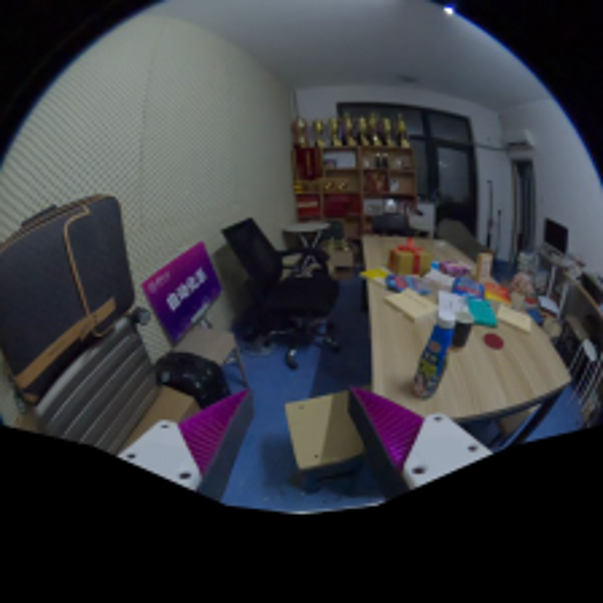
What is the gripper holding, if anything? Nothing
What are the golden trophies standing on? On top of the wooden shelves
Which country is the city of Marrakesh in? Morocco
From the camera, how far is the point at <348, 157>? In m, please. Looks like 3.00 m.
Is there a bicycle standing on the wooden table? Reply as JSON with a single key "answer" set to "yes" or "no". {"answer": "no"}
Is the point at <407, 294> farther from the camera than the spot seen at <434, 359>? Yes
